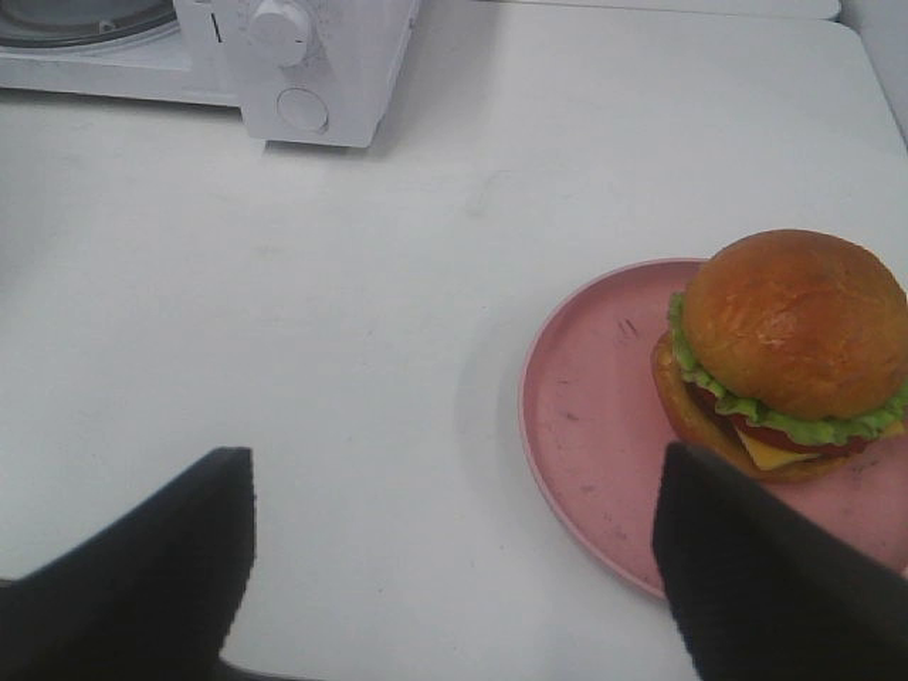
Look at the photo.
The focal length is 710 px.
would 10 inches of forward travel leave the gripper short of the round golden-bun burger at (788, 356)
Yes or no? No
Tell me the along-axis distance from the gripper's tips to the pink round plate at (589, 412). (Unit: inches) Around 9.3 inches
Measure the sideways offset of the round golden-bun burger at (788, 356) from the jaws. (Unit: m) Right: 0.138 metres
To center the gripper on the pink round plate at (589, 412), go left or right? Right
